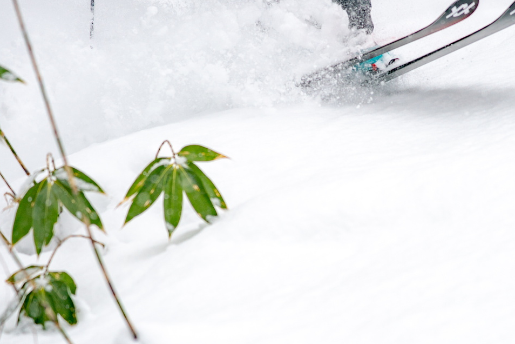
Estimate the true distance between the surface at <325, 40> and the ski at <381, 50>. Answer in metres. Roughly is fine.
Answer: ~0.5 meters.
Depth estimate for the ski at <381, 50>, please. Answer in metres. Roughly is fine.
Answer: ~3.4 meters.
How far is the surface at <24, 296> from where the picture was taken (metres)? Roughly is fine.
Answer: ~2.1 meters.
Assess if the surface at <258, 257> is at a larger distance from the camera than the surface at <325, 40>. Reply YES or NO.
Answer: NO.
